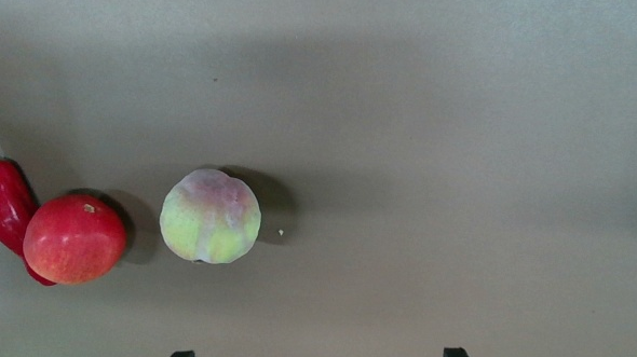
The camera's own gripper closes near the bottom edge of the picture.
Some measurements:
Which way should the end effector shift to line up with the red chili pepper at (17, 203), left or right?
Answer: Left.
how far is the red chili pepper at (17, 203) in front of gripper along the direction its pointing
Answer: 23.1cm.
